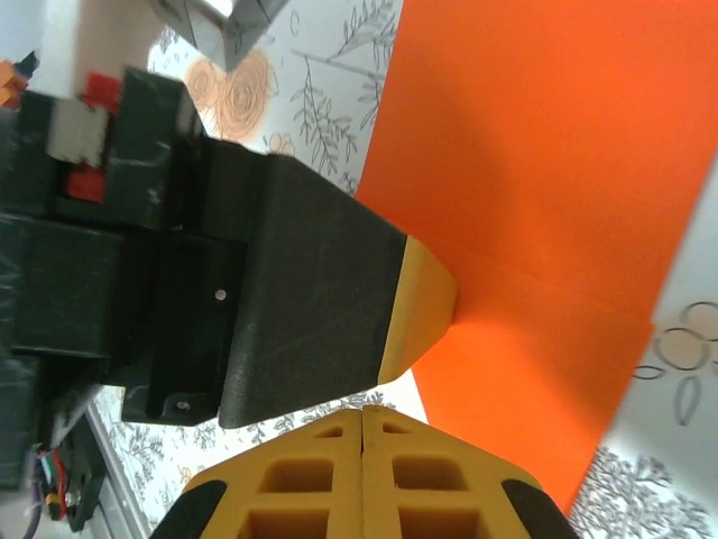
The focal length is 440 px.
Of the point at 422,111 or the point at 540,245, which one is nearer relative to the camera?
the point at 540,245

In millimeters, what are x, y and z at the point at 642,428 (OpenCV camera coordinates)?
(66, 37, 102)

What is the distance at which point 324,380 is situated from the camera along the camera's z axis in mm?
99

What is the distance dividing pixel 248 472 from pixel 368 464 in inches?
0.72

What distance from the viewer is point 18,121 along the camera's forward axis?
2.44 inches

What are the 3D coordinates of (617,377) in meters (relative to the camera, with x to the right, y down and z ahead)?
(0.062, 0.026, 0.106)

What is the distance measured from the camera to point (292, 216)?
92 millimetres

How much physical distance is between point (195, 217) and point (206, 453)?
0.176m

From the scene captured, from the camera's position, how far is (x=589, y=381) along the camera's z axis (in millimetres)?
110

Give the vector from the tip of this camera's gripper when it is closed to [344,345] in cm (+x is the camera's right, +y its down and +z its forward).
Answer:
(-0.4, -1.7, 0.6)

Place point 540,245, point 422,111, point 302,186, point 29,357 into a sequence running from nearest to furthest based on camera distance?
point 29,357
point 302,186
point 540,245
point 422,111

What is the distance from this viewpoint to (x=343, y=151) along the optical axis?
166 millimetres

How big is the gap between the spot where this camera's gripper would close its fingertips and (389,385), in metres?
0.058

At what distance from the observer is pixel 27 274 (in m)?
0.061

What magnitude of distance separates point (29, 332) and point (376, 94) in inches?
5.06

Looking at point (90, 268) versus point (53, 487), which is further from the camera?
point (53, 487)

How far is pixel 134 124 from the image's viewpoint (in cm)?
6.6

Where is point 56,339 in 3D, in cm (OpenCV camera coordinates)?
(-4.3, 1.0, 6.3)

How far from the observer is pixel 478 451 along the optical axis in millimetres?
72

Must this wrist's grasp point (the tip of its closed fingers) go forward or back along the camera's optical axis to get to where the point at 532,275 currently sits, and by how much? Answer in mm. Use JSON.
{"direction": "forward", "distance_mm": 26}

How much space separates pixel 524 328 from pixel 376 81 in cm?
9.8

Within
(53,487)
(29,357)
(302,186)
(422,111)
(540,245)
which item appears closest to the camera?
(29,357)

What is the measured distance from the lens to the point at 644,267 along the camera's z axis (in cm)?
10.2

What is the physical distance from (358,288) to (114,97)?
0.189 ft

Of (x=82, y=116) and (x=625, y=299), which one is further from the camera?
(x=625, y=299)

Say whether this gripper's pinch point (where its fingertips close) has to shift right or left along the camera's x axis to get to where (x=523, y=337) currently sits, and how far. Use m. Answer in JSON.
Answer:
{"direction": "right", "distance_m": 0.044}

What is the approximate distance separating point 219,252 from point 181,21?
57 millimetres
